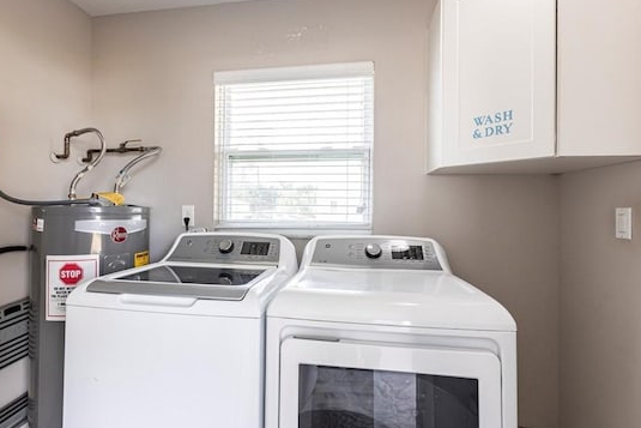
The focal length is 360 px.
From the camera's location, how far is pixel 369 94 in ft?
6.37

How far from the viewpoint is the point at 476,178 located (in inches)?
73.3

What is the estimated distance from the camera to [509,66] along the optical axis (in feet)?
4.25

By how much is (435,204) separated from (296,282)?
3.10ft

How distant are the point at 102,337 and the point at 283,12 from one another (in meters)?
1.82

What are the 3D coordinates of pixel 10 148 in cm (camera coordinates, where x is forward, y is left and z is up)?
(159, 146, 31)

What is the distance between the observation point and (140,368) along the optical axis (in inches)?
44.0

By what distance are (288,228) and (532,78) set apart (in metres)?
1.27

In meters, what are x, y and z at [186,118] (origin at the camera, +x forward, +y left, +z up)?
(2.05, 0.79, 0.56)

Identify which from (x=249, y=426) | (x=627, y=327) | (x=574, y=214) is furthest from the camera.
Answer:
(x=574, y=214)

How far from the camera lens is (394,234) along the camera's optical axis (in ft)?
6.24

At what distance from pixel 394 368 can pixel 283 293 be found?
15.4 inches

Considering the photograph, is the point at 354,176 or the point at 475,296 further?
the point at 354,176

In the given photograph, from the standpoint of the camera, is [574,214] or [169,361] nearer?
[169,361]

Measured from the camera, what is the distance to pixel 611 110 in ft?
3.83

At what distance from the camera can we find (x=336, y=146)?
1.96 meters

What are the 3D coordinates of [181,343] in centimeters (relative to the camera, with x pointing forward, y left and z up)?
(110, 44, -40)

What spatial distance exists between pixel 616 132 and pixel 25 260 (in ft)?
8.09

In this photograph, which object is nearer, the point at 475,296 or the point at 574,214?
the point at 475,296

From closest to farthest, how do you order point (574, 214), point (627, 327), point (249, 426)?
point (249, 426)
point (627, 327)
point (574, 214)

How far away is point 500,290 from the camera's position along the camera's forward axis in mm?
1854

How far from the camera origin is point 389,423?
1.09 metres

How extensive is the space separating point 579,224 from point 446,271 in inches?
24.5
